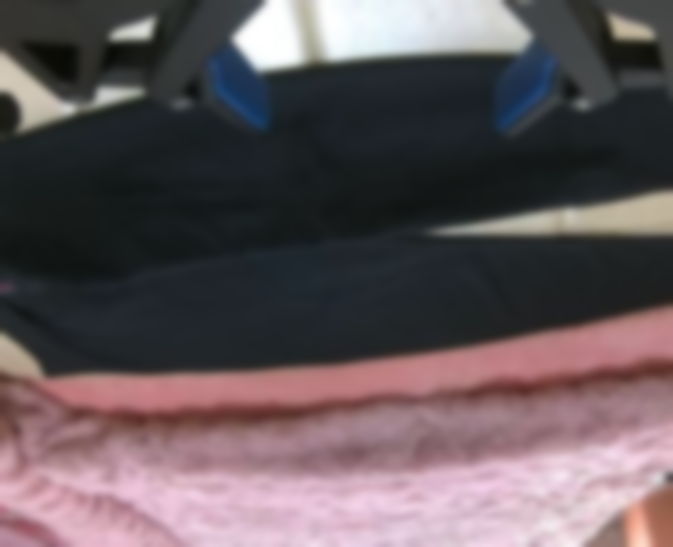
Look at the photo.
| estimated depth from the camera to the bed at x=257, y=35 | 0.287 meters. |
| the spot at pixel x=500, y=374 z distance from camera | 0.560 meters. |
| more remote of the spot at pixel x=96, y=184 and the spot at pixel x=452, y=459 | The spot at pixel x=452, y=459. |
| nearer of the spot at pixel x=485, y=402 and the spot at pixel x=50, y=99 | The spot at pixel x=50, y=99. |
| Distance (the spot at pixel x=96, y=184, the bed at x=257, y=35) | 0.191 meters. |
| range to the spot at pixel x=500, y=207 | 0.372 meters. |
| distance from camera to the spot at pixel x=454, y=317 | 0.487 meters. |
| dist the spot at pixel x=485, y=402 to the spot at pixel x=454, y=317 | 0.149 meters. |
